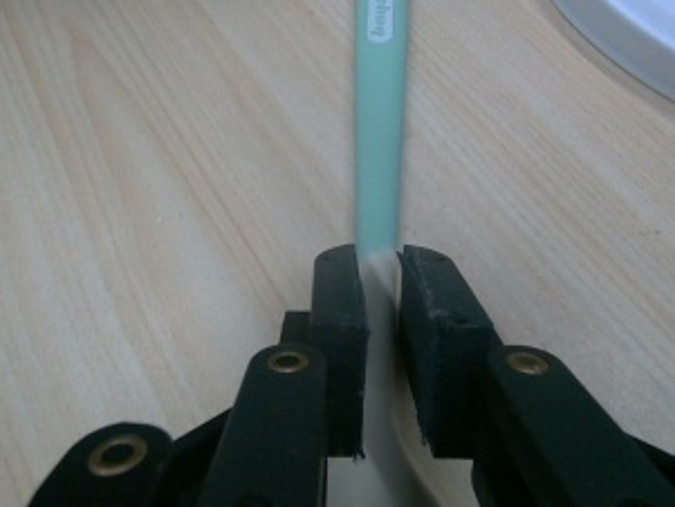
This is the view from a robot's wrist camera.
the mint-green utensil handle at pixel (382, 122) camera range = 13.2 cm
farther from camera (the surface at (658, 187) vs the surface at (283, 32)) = the surface at (283, 32)
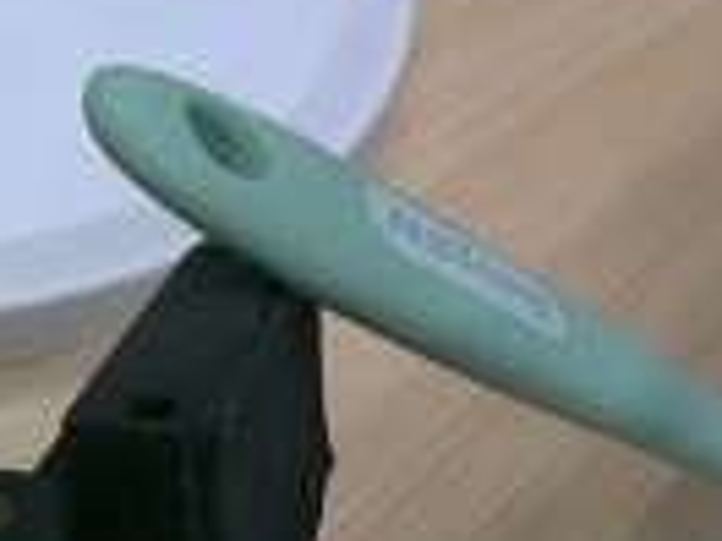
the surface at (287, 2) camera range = 22.3 cm
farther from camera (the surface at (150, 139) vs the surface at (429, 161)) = the surface at (429, 161)
